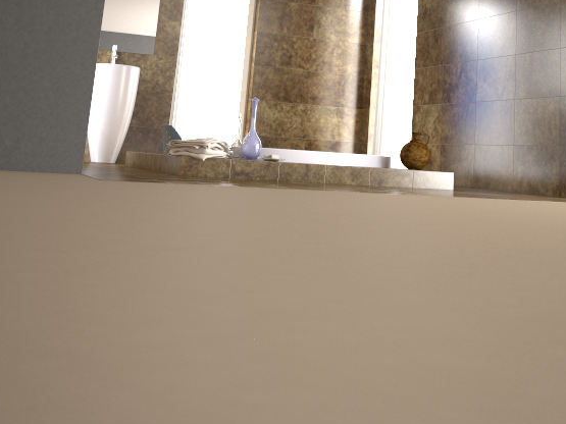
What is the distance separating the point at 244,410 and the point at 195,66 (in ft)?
28.1

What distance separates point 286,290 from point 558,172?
560 centimetres

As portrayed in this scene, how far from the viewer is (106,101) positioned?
8400 millimetres

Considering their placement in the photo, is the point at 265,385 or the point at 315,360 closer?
the point at 265,385

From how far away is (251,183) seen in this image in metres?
5.13

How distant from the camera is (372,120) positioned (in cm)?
954

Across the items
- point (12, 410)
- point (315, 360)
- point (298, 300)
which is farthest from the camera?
point (298, 300)

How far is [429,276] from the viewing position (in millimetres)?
1393

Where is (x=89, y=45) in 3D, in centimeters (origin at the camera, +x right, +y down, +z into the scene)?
(-109, -91, 499)

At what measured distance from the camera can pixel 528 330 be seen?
0.98 m

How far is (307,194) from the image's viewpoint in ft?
13.8

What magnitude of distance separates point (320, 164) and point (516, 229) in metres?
3.63

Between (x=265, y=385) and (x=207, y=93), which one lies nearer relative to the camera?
(x=265, y=385)

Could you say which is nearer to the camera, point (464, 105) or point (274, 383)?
point (274, 383)

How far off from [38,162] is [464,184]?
3.91 metres

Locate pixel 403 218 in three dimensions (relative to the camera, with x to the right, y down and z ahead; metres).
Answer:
(0.37, 0.02, 2.79)

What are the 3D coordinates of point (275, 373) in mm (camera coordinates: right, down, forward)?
(-4, 118, 743)

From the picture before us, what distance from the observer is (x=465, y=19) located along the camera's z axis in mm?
7642

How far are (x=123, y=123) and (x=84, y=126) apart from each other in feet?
11.6

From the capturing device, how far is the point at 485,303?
1158 mm

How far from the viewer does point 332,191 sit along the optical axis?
477 cm

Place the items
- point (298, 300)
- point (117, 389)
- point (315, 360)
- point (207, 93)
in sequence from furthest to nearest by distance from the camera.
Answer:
point (207, 93) > point (298, 300) > point (315, 360) > point (117, 389)

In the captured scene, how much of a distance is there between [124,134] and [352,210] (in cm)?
582
